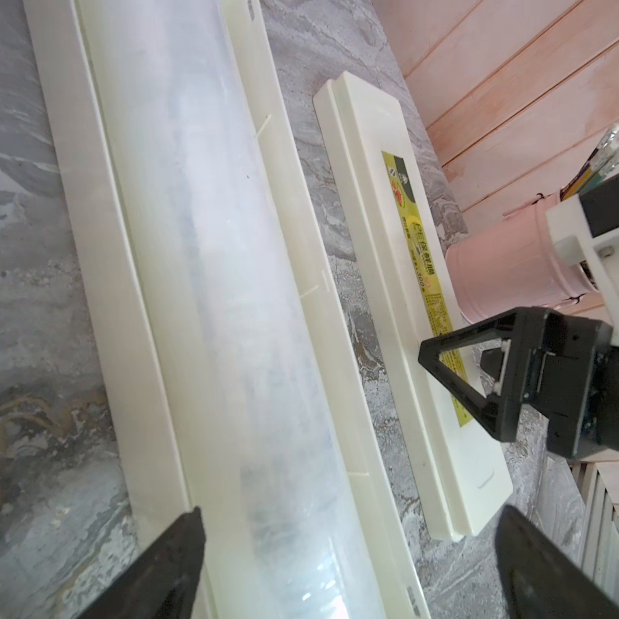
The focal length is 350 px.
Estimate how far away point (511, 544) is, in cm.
8.5
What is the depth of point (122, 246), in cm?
11.6
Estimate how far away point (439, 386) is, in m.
0.253
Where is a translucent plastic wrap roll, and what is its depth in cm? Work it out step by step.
Pixel: (289, 566)
Edges: (154, 335), (297, 297)
Apparent span = sqrt((297 - 154)**2 + (335 - 297)**2) = 148 px
True span ~ 5.1 cm
Depth = focal length * true span / apparent span = 350 * 5.1 / 148 = 12.1 cm
